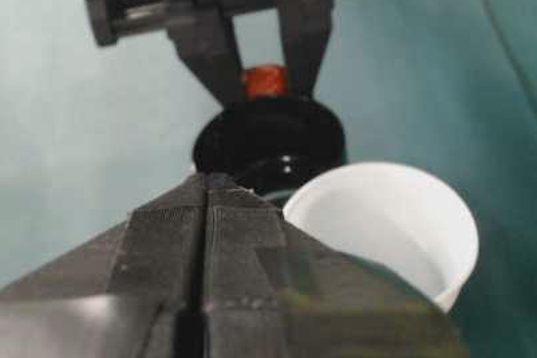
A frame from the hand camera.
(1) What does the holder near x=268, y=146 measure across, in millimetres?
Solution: roughly 52 mm
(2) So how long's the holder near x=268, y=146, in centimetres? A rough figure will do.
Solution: roughly 7 cm
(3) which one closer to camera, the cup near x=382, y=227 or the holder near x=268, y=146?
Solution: the cup
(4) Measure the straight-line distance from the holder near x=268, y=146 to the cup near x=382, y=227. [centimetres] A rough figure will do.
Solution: roughly 9 cm
